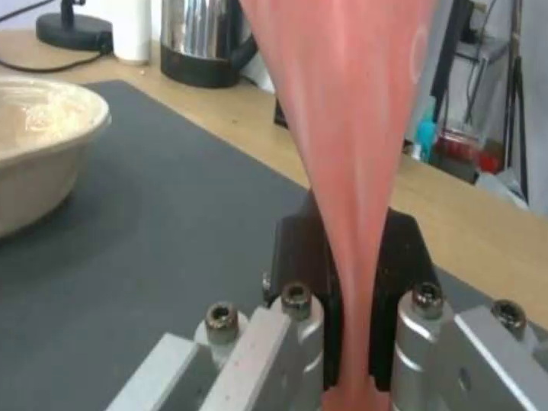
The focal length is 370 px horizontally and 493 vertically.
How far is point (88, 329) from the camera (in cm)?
26.2
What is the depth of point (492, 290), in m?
0.398
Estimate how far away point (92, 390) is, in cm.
23.1
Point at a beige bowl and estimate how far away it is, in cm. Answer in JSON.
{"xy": [16, 133], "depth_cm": 36.0}
